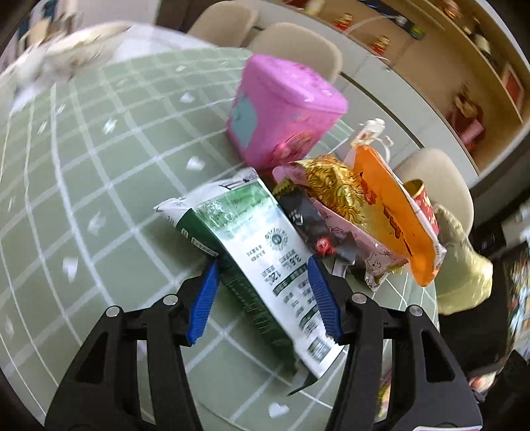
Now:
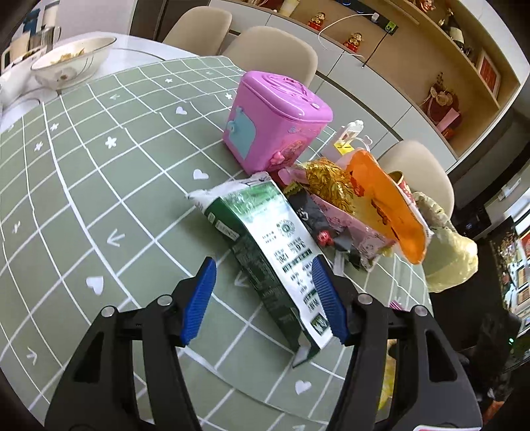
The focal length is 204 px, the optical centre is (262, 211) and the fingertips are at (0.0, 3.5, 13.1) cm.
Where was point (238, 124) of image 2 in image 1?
[241, 110]
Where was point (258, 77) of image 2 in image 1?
[265, 60]
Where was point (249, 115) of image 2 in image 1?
[252, 100]
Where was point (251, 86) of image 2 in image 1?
[256, 69]
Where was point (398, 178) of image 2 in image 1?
[418, 187]
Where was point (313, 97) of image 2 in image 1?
[326, 85]
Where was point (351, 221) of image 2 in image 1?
[357, 234]
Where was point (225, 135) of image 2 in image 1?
[228, 123]
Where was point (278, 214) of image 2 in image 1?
[266, 222]
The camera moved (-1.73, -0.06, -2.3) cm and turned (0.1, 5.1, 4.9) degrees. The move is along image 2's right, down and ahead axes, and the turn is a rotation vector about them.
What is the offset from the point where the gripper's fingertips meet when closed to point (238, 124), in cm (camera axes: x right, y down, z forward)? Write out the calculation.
In image 1: (241, 110)
Lens distortion: small
Without the rotation = (241, 110) rotated by (-0.1, -5.1, -4.9) degrees = (214, 112)
Shift in x = 214 - 238 = -24 px
Pixels from centre = 214 - 262 = -48 px
Depth = (focal length * move right - pixels from centre * move ahead) / shift = (204 * (-1.73) - (-48) * (-2.3)) / (-24) = (-352.92 - 110.4) / (-24) = -463.32 / (-24) = 19.3 cm
Right of the camera: about -2.4 cm
Down from the camera: about -8.9 cm
From the fingertips = (right, down, depth) - fingertips = (-2.4, -8.9, 19.3) - (0.0, 3.5, 13.1) = (-2.4, -12.4, 6.2) cm
Would closing now pinch that exact spot? no
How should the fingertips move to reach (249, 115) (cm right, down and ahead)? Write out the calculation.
In image 1: (252, 100)
Lens distortion: large, but it has little effect on this depth
Without the rotation = (252, 100) rotated by (-0.1, -5.1, -4.9) degrees = (224, 101)
Shift in x = 224 - 249 = -25 px
Pixels from centre = 224 - 262 = -38 px
Depth = (focal length * move right - pixels from centre * move ahead) / shift = (204 * (-1.73) - (-38) * (-2.3)) / (-25) = (-352.92 - 87.4) / (-25) = -440.32 / (-25) = 17.6 cm
Right of the camera: about -1.3 cm
Down from the camera: about -9.0 cm
From the fingertips = (right, down, depth) - fingertips = (-1.3, -9.0, 17.6) - (0.0, 3.5, 13.1) = (-1.3, -12.5, 4.5) cm
Would closing now pinch that exact spot? no
